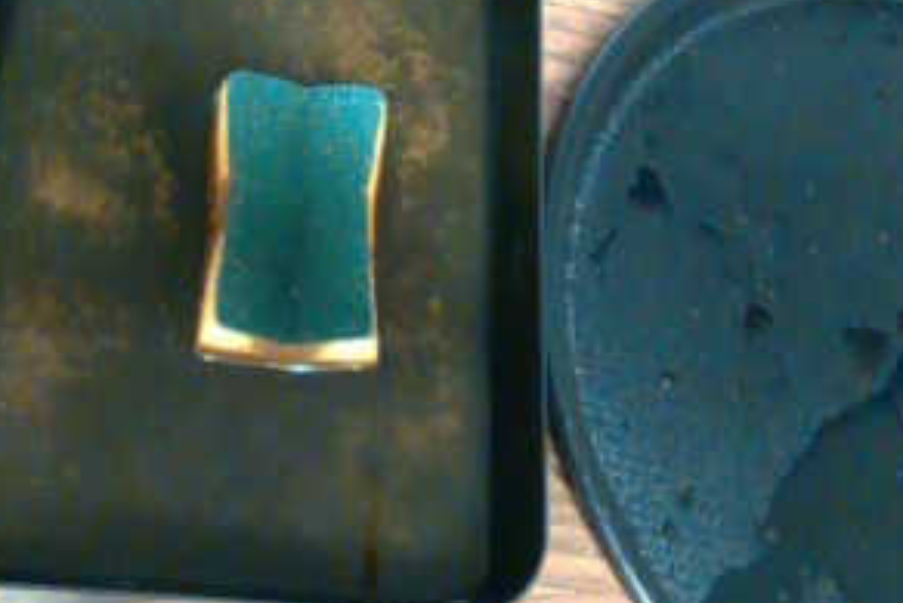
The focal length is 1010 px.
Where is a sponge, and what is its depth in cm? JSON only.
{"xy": [298, 134], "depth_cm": 31.6}
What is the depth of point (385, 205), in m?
0.345
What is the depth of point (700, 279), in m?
0.362
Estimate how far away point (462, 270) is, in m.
0.342
